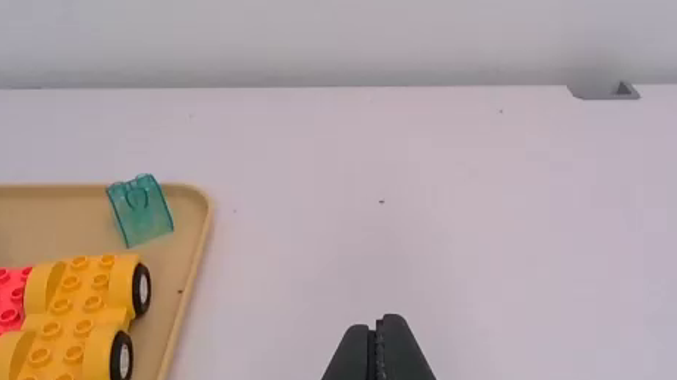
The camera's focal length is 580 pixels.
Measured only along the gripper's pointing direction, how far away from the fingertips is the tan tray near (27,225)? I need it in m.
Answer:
0.251 metres
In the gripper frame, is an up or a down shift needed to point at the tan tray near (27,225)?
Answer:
Down
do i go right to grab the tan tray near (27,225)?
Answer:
No
